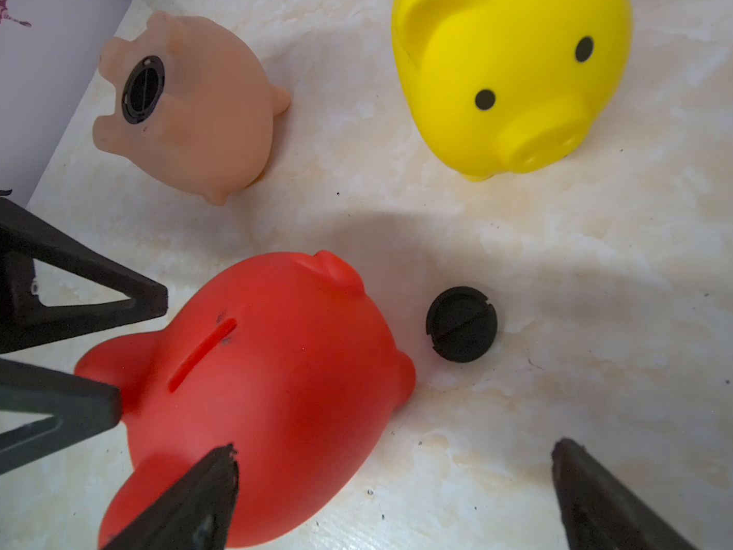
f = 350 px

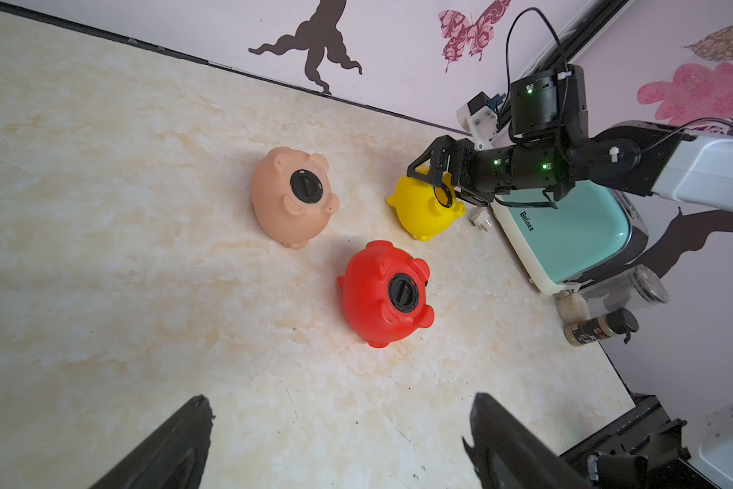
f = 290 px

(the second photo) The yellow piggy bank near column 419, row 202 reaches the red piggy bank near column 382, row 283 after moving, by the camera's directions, 82 millimeters left, 107 millimeters down and 143 millimeters back.
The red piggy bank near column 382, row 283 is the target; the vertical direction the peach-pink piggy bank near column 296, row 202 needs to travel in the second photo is down.
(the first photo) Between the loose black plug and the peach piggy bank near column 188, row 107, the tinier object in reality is the loose black plug.
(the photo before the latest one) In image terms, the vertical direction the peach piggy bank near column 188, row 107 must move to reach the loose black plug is down.
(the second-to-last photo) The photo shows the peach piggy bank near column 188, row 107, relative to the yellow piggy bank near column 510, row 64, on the left.
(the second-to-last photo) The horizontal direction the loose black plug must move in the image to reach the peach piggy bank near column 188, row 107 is left.
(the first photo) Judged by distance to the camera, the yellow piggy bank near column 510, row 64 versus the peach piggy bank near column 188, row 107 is closer.
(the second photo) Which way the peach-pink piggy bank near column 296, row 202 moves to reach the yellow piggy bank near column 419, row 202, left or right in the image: right.
